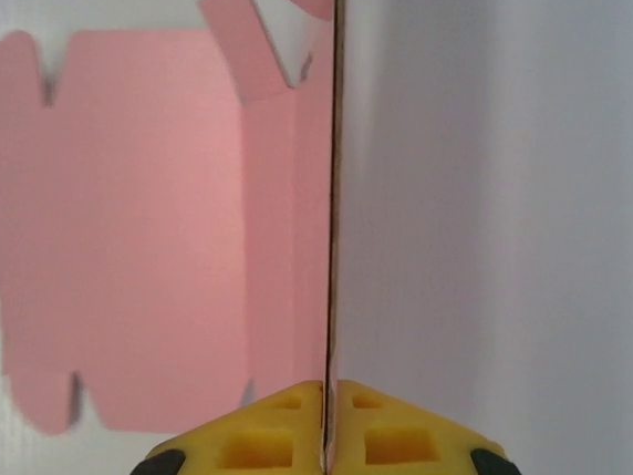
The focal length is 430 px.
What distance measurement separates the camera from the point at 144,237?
24.5cm

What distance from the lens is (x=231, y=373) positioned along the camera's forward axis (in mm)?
253

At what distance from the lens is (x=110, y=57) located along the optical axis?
239 millimetres

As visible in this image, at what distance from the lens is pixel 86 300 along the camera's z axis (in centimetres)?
24.3

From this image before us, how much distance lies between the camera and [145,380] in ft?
0.81

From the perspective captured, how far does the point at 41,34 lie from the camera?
0.23m

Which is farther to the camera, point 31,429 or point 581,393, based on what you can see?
point 581,393

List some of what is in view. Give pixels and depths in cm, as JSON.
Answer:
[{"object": "paper box", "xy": [132, 225], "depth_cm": 24.4}]

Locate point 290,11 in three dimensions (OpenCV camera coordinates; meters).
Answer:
(-0.015, -0.134, 0.255)

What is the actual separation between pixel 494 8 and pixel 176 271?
0.26 m

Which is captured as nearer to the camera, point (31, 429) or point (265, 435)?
point (265, 435)

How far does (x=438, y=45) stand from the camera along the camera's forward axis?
0.901ft

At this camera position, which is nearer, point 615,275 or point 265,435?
point 265,435

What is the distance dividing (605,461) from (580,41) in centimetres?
29.8

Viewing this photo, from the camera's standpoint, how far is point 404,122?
272 millimetres

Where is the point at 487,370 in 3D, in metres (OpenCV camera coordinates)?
(0.115, 0.089, 0.289)

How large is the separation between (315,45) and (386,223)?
11.6 cm

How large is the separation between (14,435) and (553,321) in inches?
13.41
